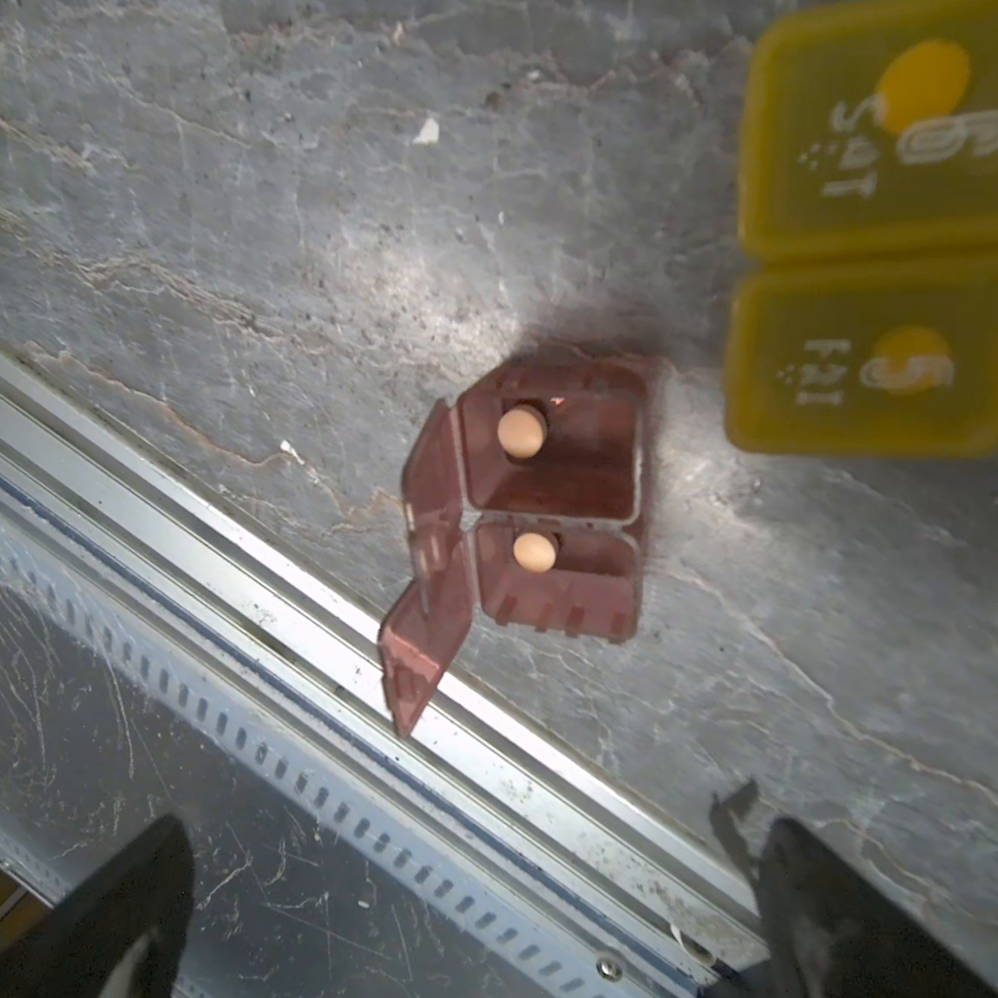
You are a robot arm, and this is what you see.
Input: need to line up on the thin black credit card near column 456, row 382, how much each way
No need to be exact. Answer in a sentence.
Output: There isn't a thin black credit card in this view.
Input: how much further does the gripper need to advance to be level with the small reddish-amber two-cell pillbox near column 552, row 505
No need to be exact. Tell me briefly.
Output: 2 inches more.
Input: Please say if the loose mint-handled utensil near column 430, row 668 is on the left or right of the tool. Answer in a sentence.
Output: I don't see a loose mint-handled utensil.
